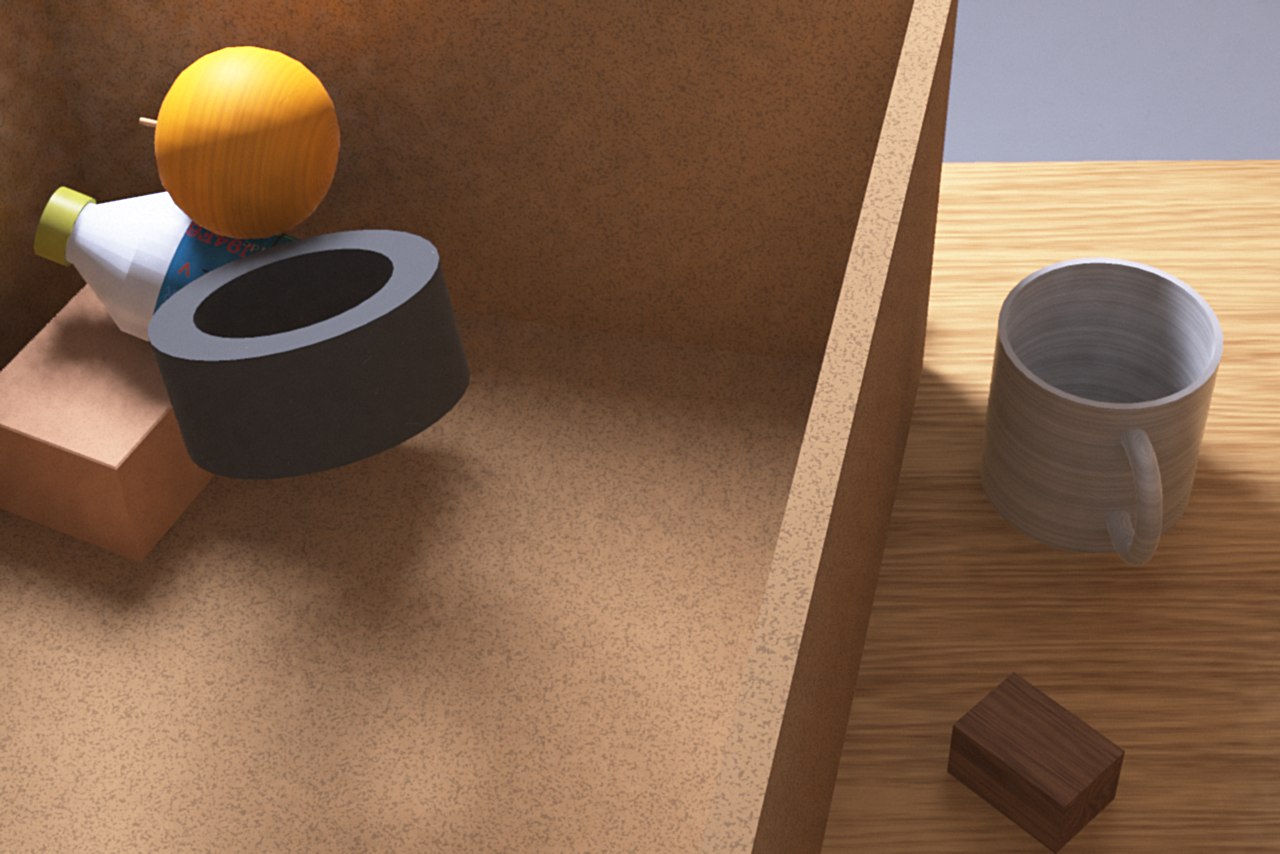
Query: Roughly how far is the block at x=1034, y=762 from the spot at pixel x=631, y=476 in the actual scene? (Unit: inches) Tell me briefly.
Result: Estimated: 9.0 inches.
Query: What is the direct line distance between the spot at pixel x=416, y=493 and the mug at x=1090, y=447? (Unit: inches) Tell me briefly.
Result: 11.1 inches
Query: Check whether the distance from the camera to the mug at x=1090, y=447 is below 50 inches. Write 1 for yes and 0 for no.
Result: 1
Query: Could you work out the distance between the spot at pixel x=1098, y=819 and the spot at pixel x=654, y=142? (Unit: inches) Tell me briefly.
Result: ~12.9 inches
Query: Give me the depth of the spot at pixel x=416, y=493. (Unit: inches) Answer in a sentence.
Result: The depth is 38.3 inches.
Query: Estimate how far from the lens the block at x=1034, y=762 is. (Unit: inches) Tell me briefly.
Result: 33.0 inches, roughly.
